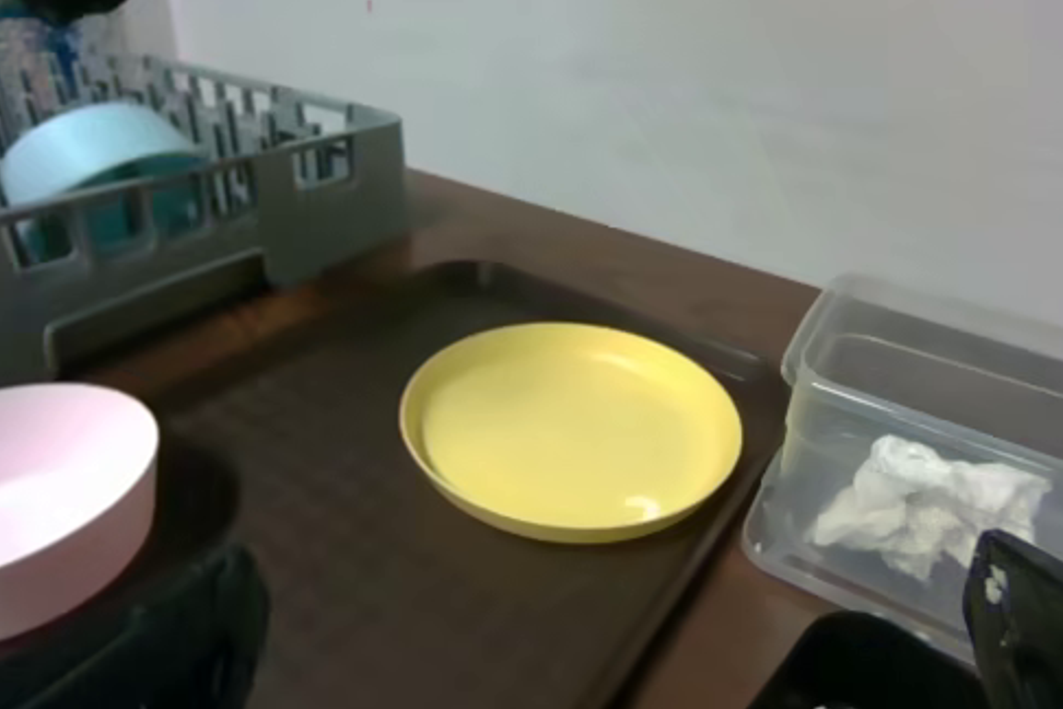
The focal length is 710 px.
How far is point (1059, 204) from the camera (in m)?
0.497
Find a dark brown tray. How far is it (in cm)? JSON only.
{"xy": [469, 629], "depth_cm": 28.5}
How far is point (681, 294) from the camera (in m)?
0.579
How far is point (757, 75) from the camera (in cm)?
56.9
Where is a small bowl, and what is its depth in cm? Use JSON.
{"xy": [31, 458], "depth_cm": 31.7}
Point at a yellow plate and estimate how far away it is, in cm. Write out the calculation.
Position in the image: (571, 429)
Edge pixels: (403, 433), (740, 433)
Apparent size = 740 - 403 = 337 px
Physical size ~ 18.1 cm
Distance = focal length * physical size / apparent size = 710 * 18.1 / 337 = 38.1 cm
